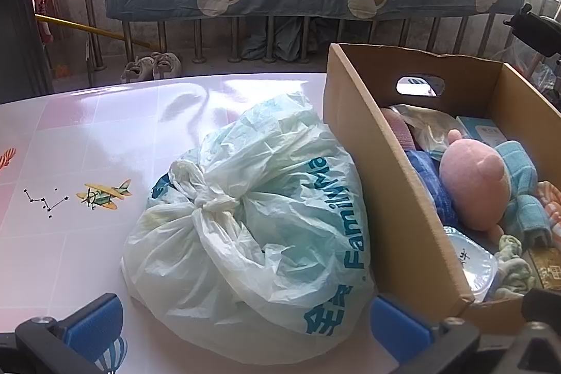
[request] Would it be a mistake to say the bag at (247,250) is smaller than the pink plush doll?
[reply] yes
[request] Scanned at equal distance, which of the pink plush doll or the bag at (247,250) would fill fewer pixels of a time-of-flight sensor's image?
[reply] the pink plush doll
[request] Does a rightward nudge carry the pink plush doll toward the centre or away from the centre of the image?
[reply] away from the centre
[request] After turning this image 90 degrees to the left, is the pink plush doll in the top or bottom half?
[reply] top
